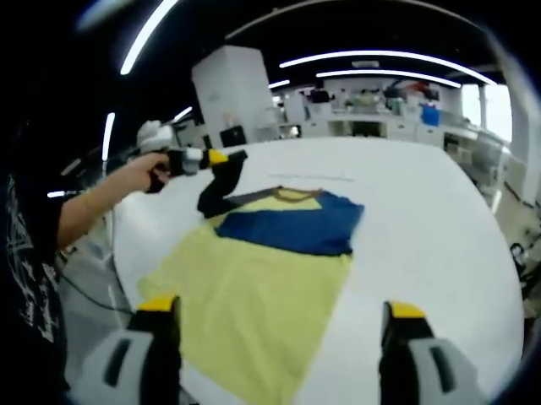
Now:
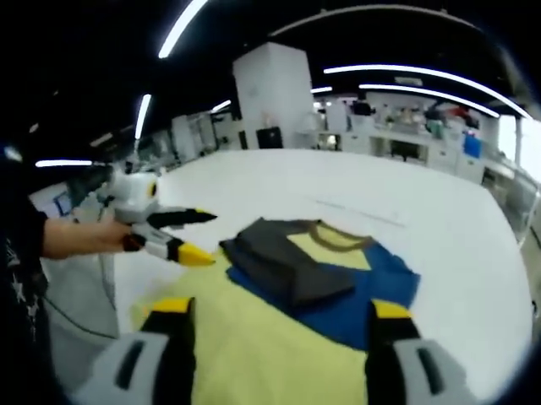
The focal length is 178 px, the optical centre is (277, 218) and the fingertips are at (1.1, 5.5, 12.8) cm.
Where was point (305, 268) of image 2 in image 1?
[273, 217]
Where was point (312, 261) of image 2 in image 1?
[276, 212]
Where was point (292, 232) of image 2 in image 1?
[260, 197]
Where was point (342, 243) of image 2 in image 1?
[299, 196]
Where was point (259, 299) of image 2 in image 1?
[243, 241]
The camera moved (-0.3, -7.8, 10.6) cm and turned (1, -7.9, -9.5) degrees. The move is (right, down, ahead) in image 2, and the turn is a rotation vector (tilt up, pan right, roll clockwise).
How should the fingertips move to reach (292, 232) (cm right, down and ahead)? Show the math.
In image 1: (260, 197)
Lens distortion: small
Without the rotation = (260, 197) rotated by (-1, 7.9, 9.5) degrees = (288, 200)
Parallax in y = 200 - 232 = -32 px
Pixels from centre = 200 - 218 = -18 px
Depth = (focal length * move down - pixels from centre * move ahead) / parallax = (178 * (-7.8) - (-18) * 10.6) / (-32) = (-1388.4 - (-190.8)) / (-32) = -1197.6 / (-32) = 37.4 cm
Right of the camera = (x - centre x) * depth / focal length = (292 - 277) * 37.4 / 178 = 3.2 cm
Down from the camera = (y - centre y) * depth / focal length = (232 - 218) * 37.4 / 178 = 2.9 cm
From the fingertips = (right, down, depth) - fingertips = (3.2, 2.9, 37.4) - (1.1, 5.5, 12.8) = (2.1, -2.6, 24.6) cm
If I closed now, would that point be between the fingertips? no
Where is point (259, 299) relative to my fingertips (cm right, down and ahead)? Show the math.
In image 1: (243, 241)
Lens distortion: too large to triangulate
Depth by eye ≈ 24.3 cm
Right of the camera ≈ -2.7 cm
Down from the camera ≈ 12.1 cm
From the fingertips = (right, down, depth) - fingertips = (-2.7, 12.1, 24.3) - (1.1, 5.5, 12.8) = (-3.8, 6.6, 11.5) cm
If I closed now, would that point be between the fingertips? no
